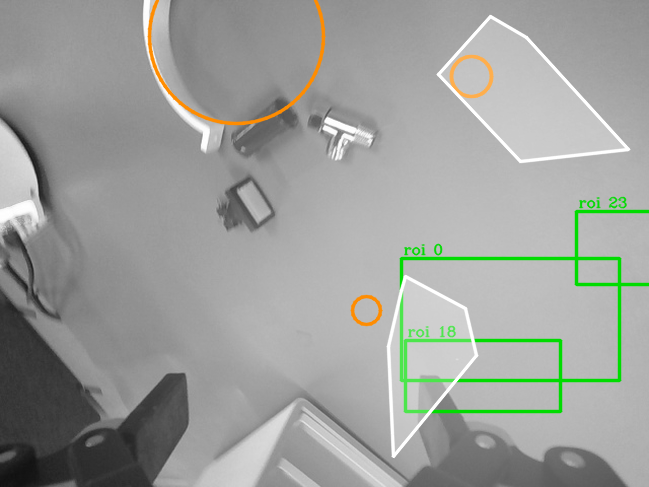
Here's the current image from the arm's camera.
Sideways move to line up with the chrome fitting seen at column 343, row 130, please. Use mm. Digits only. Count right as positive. +23
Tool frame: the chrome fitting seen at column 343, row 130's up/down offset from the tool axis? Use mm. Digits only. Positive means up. +146
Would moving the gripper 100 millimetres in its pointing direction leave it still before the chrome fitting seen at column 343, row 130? yep
